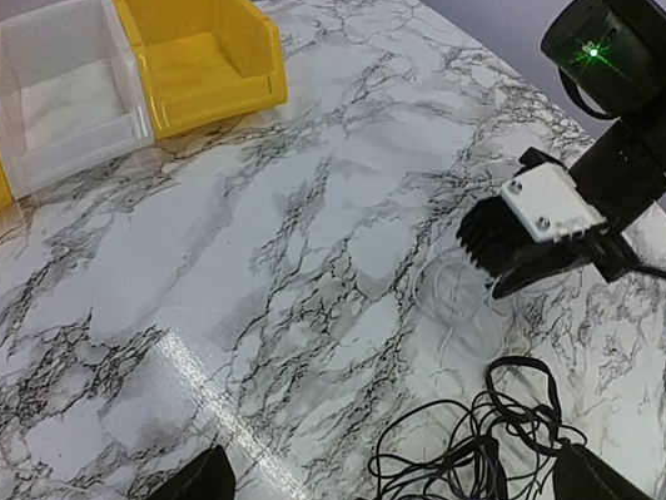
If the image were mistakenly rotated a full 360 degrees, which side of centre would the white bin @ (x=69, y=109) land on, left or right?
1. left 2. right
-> 1
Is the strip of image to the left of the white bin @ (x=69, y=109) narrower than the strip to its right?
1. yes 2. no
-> 1
